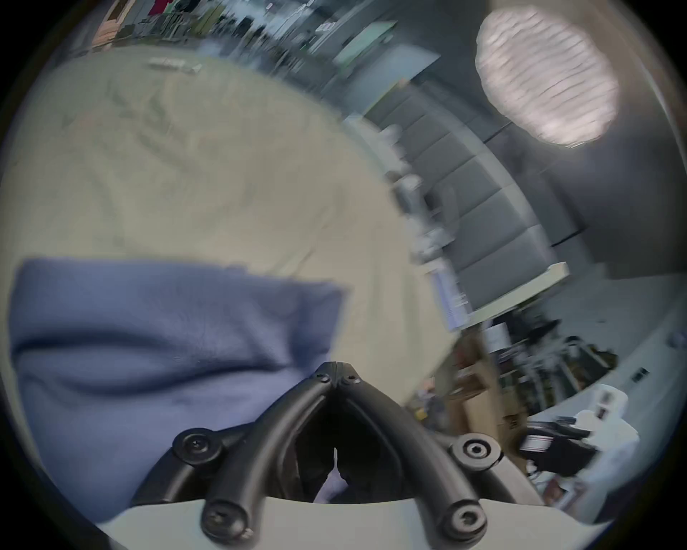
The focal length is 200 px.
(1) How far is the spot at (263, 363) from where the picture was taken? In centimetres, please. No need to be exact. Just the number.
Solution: 12
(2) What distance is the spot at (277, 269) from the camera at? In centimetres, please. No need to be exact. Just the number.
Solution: 18
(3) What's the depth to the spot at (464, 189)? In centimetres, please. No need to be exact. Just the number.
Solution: 61
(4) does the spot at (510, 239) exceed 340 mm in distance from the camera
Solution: yes
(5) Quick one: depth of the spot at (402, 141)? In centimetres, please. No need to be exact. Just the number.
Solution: 75
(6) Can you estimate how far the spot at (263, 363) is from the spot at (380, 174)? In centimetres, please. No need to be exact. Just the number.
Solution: 64
